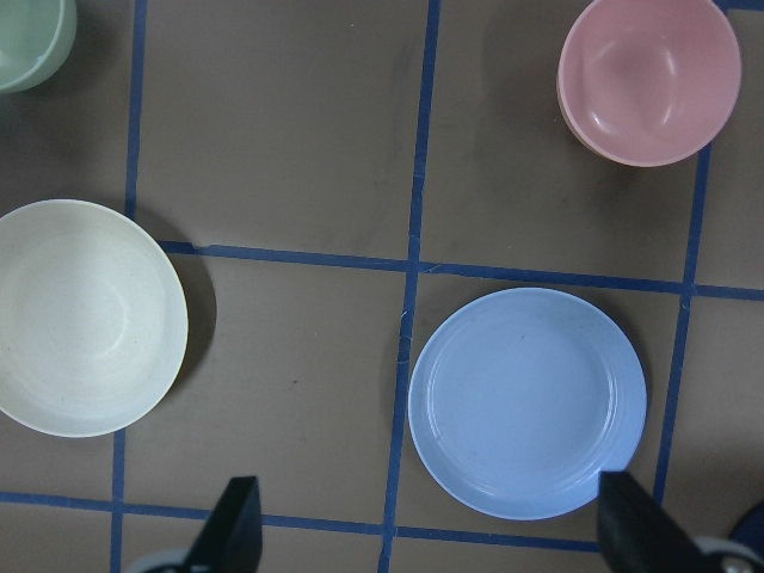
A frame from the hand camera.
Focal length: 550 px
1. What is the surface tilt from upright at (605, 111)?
~87 degrees
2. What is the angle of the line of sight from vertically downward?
~6 degrees
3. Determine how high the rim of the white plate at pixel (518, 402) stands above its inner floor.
~1.7 centimeters
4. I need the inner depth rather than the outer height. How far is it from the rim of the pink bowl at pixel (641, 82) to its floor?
~4.5 centimeters
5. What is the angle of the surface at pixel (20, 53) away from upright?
~86 degrees
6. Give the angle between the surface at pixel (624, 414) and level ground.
~32 degrees
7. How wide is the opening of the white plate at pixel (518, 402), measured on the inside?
~19.3 centimeters
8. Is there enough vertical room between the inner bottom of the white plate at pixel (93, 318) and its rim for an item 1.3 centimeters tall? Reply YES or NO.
YES
